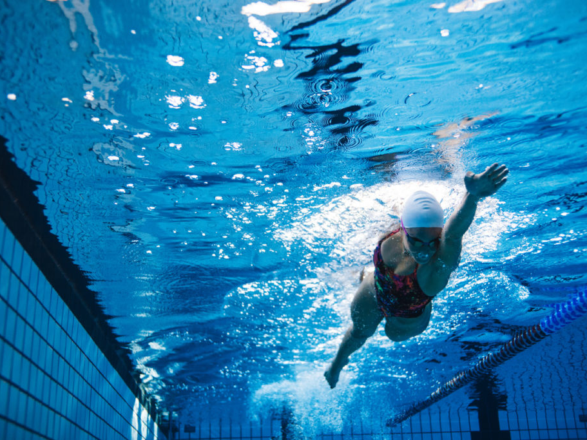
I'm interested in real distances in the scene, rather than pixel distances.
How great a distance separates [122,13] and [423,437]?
77.0 ft

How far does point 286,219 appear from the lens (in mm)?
6574

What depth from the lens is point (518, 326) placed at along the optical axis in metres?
10.9

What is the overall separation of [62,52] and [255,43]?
5.55ft

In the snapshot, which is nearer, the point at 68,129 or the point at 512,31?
the point at 512,31

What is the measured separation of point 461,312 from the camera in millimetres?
9842

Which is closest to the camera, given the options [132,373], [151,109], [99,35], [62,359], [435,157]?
[99,35]

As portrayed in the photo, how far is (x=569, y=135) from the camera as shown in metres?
5.07

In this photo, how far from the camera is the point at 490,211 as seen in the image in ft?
21.0

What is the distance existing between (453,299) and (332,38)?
7.00 m

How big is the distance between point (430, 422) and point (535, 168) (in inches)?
733

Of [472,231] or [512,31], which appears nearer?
[512,31]

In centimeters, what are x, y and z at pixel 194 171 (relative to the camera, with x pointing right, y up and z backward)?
(-126, 63, -545)

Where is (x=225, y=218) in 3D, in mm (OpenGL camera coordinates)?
(-1009, 29, -6374)

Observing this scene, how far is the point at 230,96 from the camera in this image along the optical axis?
14.6 ft

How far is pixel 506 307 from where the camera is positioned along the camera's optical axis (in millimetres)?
9743

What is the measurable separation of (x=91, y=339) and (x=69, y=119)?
18.6ft

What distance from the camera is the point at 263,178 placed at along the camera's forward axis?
571cm

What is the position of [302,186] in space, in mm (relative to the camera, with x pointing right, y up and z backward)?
(128, 468, -5928)

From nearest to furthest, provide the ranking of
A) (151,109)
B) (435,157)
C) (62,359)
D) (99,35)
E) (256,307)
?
(99,35) < (151,109) < (435,157) < (62,359) < (256,307)

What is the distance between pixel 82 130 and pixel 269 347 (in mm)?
8663

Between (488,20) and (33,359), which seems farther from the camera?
(33,359)

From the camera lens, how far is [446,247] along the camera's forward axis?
12.8 ft
